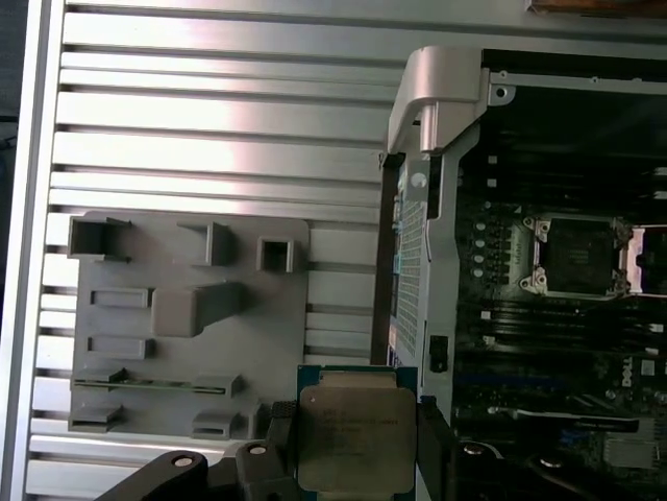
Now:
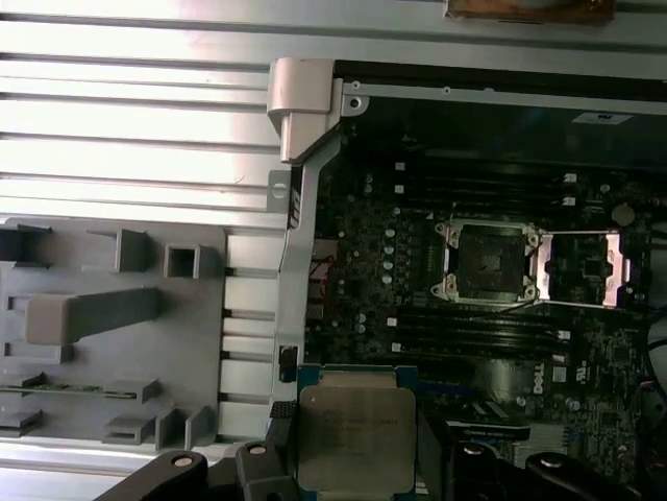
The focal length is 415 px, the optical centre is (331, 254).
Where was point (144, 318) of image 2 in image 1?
[231, 313]
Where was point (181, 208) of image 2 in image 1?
[263, 201]
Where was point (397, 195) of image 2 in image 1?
[489, 189]
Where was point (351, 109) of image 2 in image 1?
[498, 98]
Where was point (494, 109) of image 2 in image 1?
[635, 99]
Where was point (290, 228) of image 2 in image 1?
[429, 218]
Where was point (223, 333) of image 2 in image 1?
[306, 328]
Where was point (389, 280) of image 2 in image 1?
[480, 273]
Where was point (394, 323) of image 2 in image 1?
[488, 316]
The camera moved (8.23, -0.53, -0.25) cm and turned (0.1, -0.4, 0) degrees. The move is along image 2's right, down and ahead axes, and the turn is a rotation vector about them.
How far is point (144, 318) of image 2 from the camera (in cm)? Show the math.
In image 1: (231, 313)
Lens distortion: small
Without the rotation = (231, 313) rotated by (-0.1, 0.4, 0) degrees = (234, 314)
Shift in x = 234 - 144 = 90 px
Pixels from centre = 234 - 331 = -97 px
Depth = (focal length * move right - pixels from centre * move ahead) / shift = (415 * 8.23 - (-97) * (-0.25)) / 90 = (3415.45 - 24.25) / 90 = 3391.2 / 90 = 37.7 cm
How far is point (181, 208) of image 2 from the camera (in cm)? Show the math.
In image 1: (263, 201)
Lens distortion: small
Without the rotation = (263, 201) rotated by (-0.1, 0.4, 0) degrees = (266, 202)
Shift in x = 266 - 181 = 85 px
Pixels from centre = 266 - 331 = -65 px
Depth = (focal length * move right - pixels from centre * move ahead) / shift = (415 * 8.23 - (-65) * (-0.25)) / 85 = (3415.45 - 16.25) / 85 = 3399.2 / 85 = 40.0 cm
